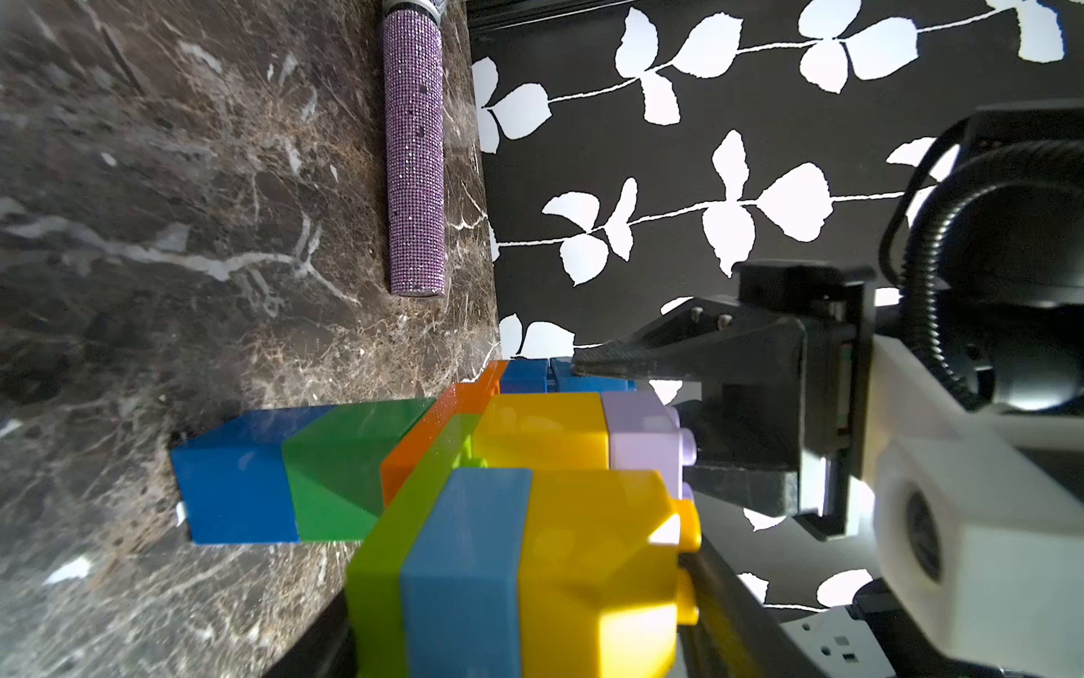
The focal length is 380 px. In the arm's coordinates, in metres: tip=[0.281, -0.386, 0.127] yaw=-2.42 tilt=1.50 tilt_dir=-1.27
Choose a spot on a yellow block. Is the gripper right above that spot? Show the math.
Yellow block: pixel (543, 431)
Going straight down, the gripper lands at: (532, 543)
Gap right in the picture ≈ -0.007 m, after correcting for the viewing angle (in raw pixels, the point is right of the landing spot)
Gap up in the picture ≈ 0.024 m
Picture right, in the arm's axes = (cos(yaw), sin(yaw)) = (cos(-2.42), sin(-2.42)) = (-0.751, -0.661)
Picture up, in the arm's axes = (-sin(yaw), cos(yaw)) = (0.661, -0.751)
Move = gap right · picture right + gap up · picture up = -0.007 · (-0.751, -0.661) + 0.024 · (0.661, -0.751) = (0.021, -0.013) m
Goal = tip + move = (0.281, -0.386) + (0.021, -0.013) = (0.302, -0.399) m
Length of the move = √(0.021² + (-0.013)²) = 0.025 m
Lined up (within 0.02 m)? 0.025 ≥ 0.02, so no
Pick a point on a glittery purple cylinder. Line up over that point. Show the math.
Glittery purple cylinder: pixel (412, 66)
Going straight down, the gripper lands at: (532, 543)
Gap right in the picture ≈ -0.025 m
Gap up in the picture ≈ 0.273 m
Picture right, in the arm's axes = (cos(yaw), sin(yaw)) = (cos(-2.42), sin(-2.42)) = (-0.751, -0.661)
Picture up, in the arm's axes = (-sin(yaw), cos(yaw)) = (0.661, -0.751)
Move = gap right · picture right + gap up · picture up = -0.025 · (-0.751, -0.661) + 0.273 · (0.661, -0.751) = (0.199, -0.188) m
Goal = tip + move = (0.281, -0.386) + (0.199, -0.188) = (0.480, -0.574) m
Length of the move = √(0.199² + (-0.188)²) = 0.274 m
Lined up before the move (within 0.02 m)? 0.274 ≥ 0.02, so no
